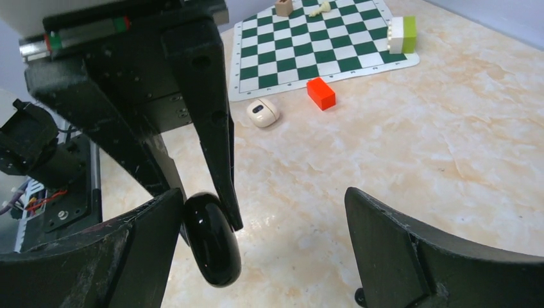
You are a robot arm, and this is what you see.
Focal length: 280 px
> Determine the physical width of the orange-red block @ <322, 93>. Answer in cm.
Roughly 3.1 centimeters
> So how far away from us is the green block @ <410, 30> in this picture? Answer in cm.
Roughly 46.1 centimeters
> What is the direct line distance between the orange-red block @ <322, 93> and the green-and-white chessboard @ <299, 47>? Answer in cm.
Roughly 17.5 centimeters
